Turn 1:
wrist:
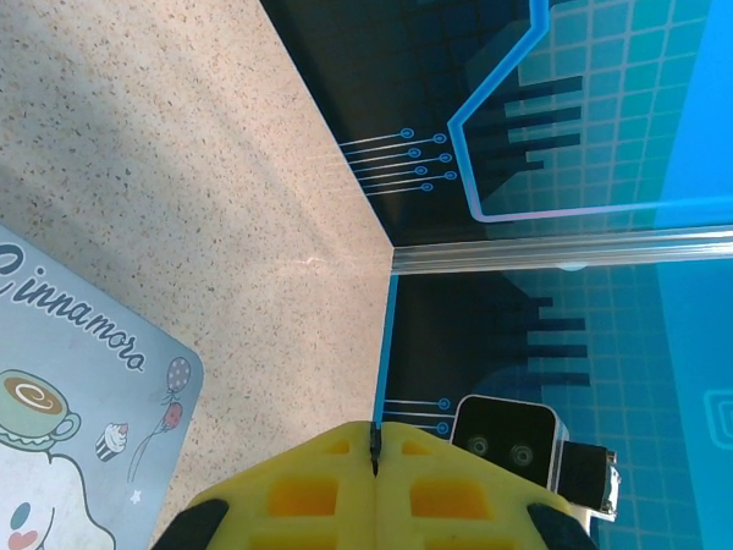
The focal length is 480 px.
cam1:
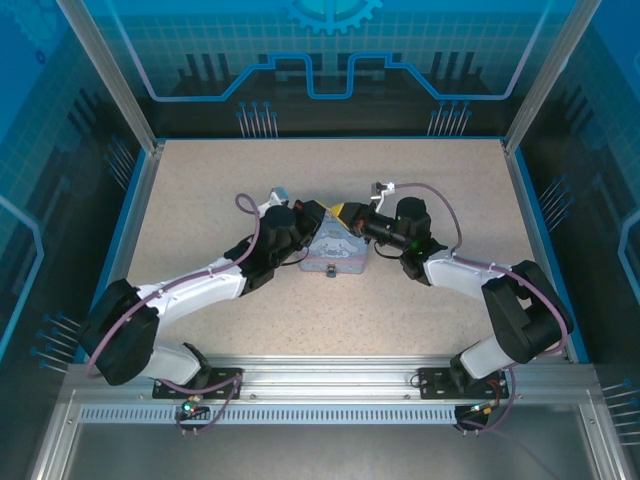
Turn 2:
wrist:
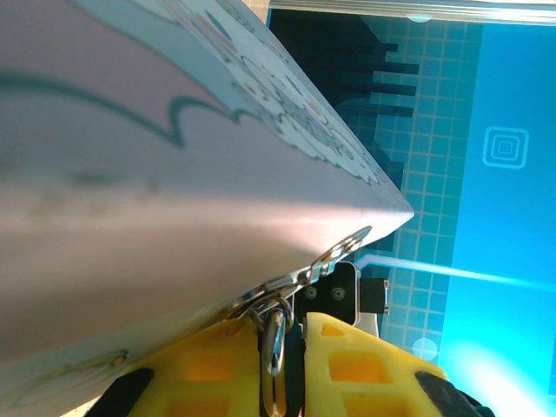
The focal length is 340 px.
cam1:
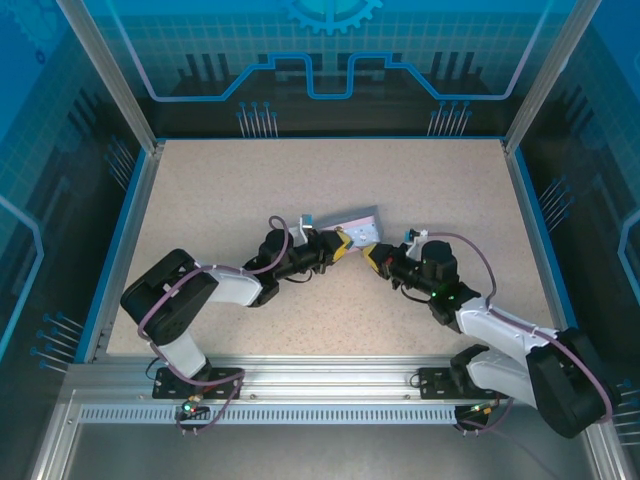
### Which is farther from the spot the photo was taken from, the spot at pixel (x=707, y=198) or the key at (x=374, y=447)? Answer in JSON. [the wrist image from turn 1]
{"estimate": "spot at pixel (x=707, y=198)"}

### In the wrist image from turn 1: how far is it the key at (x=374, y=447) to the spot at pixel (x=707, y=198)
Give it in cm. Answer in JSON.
{"estimate_cm": 76}

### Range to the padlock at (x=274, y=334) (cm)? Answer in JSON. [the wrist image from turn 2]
{"estimate_cm": 7}

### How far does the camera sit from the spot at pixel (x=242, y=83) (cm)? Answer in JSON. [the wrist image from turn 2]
{"estimate_cm": 8}

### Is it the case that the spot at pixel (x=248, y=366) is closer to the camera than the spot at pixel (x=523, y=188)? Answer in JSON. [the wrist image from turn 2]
{"estimate": true}

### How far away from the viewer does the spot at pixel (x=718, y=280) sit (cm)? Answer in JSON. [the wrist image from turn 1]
{"estimate_cm": 69}

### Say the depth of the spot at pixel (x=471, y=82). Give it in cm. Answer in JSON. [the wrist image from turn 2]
{"estimate_cm": 65}

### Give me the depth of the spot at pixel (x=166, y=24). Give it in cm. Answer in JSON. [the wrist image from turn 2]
{"estimate_cm": 6}

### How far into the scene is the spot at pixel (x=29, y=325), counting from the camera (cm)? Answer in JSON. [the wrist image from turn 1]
{"estimate_cm": 17}

